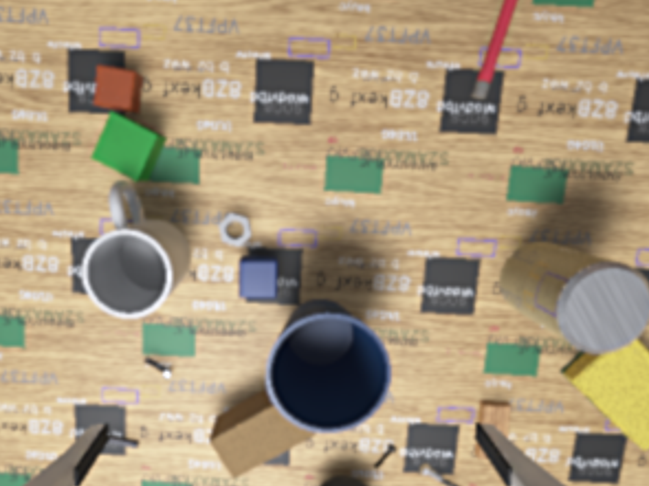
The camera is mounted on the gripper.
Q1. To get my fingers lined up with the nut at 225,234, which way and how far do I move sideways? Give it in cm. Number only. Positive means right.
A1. -5.5

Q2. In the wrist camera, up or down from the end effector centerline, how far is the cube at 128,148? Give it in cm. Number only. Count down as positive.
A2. -8.5

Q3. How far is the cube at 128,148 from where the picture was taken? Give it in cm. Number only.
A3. 46.7

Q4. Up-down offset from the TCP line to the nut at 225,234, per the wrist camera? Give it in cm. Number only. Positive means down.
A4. -1.4

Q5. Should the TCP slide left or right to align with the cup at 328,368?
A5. right

